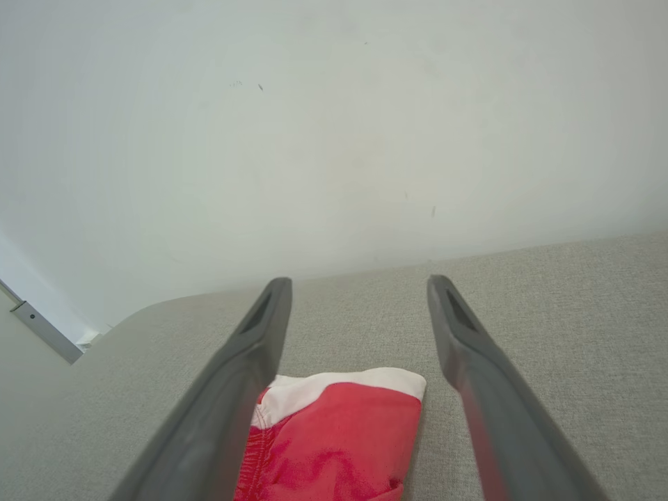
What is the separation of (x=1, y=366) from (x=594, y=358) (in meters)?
1.263

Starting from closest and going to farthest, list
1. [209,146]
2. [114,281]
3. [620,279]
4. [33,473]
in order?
[620,279], [33,473], [209,146], [114,281]

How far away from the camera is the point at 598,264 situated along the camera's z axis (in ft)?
0.959

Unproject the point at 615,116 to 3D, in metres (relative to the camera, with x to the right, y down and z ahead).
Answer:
(0.339, -0.164, 0.385)

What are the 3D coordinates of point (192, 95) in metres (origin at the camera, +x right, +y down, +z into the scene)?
(-0.217, -0.239, 0.572)

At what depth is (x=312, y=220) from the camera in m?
0.615

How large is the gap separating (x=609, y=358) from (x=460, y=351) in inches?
8.36

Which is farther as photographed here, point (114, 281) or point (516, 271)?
point (114, 281)

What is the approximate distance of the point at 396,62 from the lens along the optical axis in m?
0.445

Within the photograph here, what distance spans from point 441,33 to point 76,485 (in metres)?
0.607

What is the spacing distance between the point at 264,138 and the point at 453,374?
54.6cm

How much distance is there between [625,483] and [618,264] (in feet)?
0.673

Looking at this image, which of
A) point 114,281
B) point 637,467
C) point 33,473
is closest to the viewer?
point 637,467

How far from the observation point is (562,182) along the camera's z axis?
0.443 m

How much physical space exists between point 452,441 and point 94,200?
0.836m

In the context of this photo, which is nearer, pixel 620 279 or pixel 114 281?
pixel 620 279

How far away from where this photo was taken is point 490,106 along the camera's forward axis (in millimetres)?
431

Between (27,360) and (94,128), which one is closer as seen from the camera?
(94,128)

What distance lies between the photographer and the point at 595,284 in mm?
270

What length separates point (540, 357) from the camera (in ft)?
0.758

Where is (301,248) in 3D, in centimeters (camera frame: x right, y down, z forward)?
(-5.9, -0.3, 65.7)

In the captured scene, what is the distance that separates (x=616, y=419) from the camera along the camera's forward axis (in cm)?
17.6

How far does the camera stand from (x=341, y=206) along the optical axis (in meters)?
0.582
